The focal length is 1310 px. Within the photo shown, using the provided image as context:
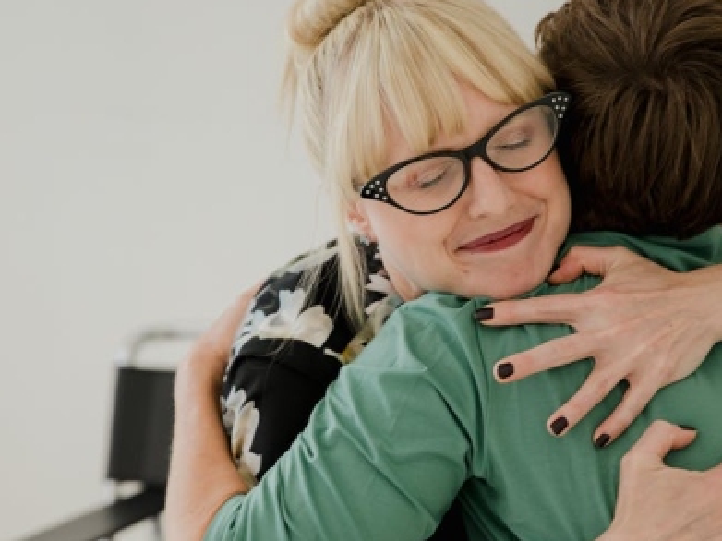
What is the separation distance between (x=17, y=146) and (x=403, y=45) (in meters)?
2.23

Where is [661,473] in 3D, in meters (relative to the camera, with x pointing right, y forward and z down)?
(0.26, 1.15, 0.18)

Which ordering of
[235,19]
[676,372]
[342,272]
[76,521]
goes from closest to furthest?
[676,372], [342,272], [76,521], [235,19]

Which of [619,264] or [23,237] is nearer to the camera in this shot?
[619,264]

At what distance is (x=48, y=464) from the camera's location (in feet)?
11.0

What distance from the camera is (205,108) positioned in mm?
2990

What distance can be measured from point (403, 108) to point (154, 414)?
131 centimetres

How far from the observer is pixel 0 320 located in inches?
132

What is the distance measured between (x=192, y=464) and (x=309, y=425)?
21 centimetres

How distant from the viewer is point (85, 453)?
3.31 meters

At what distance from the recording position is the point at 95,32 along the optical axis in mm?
3082

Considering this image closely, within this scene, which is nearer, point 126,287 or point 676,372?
point 676,372

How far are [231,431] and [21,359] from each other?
2.09 metres

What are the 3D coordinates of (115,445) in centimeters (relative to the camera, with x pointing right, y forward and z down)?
(-45, 236, 32)

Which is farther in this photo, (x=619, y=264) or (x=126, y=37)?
(x=126, y=37)

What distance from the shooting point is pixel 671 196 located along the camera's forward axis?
1.22 metres

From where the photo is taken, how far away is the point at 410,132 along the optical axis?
1.19 metres

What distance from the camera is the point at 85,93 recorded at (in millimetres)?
3125

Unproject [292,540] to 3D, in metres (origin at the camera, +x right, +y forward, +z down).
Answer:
(-0.06, 1.12, 0.23)

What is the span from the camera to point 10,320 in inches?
132

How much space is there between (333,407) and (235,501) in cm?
14

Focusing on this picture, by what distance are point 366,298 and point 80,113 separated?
1.92 meters

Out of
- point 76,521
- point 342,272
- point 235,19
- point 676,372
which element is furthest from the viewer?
point 235,19
